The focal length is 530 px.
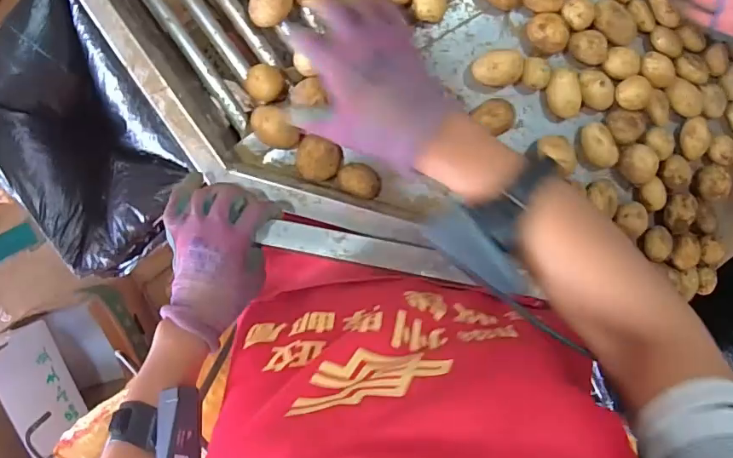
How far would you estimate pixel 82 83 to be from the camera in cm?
68.3

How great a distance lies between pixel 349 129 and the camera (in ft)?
1.292

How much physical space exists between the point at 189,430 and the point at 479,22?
1.512 feet

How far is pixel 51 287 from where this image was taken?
4.378ft

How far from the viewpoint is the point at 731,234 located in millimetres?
554

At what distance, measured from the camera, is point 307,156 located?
512 mm

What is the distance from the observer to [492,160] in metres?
0.351

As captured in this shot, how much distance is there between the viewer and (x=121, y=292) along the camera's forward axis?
4.100 ft

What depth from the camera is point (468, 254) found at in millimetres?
330

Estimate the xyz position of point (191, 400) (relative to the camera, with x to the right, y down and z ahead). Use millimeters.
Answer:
(-127, 125, 354)

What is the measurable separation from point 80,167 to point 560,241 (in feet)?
2.222

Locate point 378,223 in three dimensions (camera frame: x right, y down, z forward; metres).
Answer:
(0.011, -0.005, 0.494)

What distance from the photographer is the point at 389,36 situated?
1.216 feet

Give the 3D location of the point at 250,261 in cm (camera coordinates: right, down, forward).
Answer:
(-10.1, 2.8, 45.3)
